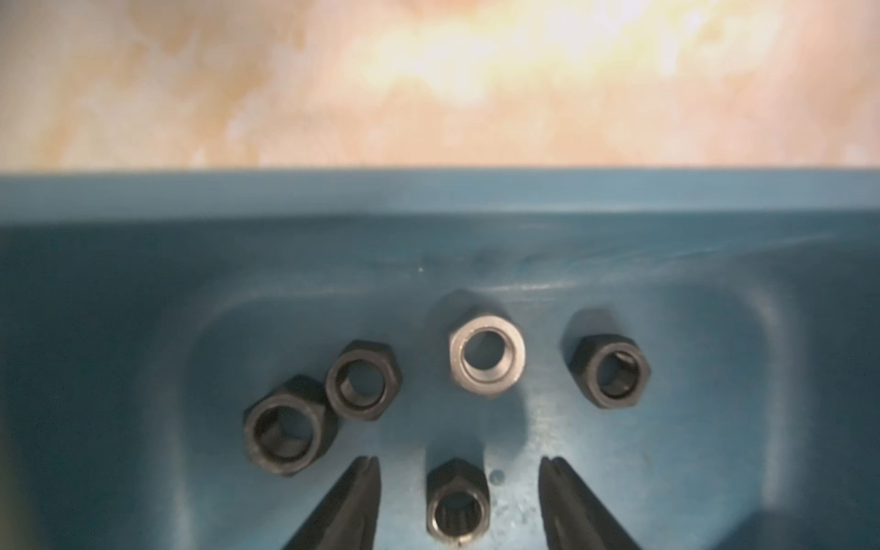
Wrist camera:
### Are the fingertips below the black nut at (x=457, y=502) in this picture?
No.

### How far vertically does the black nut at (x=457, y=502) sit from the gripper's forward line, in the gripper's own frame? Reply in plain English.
Seen from the wrist camera, the black nut at (x=457, y=502) sits off the gripper axis vertically, at 0.018 m down.

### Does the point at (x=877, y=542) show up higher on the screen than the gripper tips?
No.

